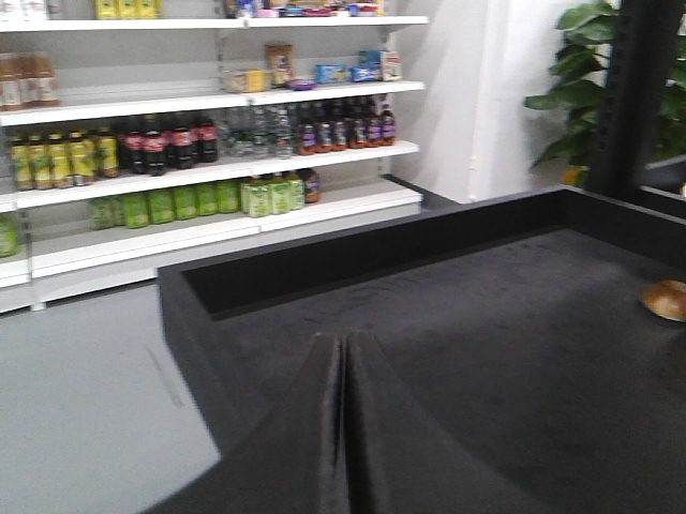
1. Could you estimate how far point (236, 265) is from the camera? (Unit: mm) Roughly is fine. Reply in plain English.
The estimated depth of point (236, 265) from the camera is 733 millimetres.
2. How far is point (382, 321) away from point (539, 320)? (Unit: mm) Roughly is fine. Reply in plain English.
distance from point (382, 321) to point (539, 320) is roughly 215 millimetres
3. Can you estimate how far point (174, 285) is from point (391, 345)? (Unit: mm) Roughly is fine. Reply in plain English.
The distance of point (391, 345) from point (174, 285) is about 284 millimetres.
